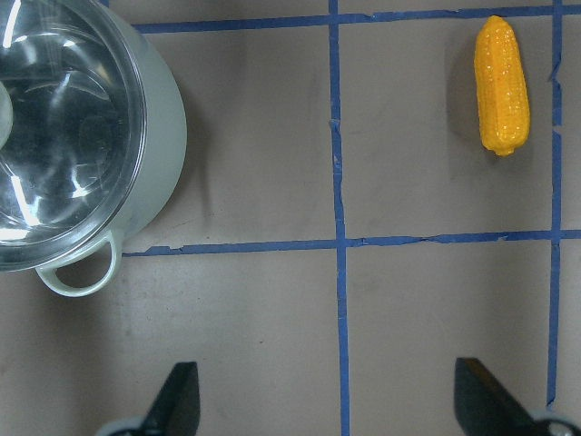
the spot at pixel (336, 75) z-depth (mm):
448
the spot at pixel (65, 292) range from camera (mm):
348
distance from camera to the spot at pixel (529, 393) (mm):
479
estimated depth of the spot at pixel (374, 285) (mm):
469
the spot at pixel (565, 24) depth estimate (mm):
441
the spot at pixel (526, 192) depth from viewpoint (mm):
458
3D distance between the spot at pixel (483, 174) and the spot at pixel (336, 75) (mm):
192
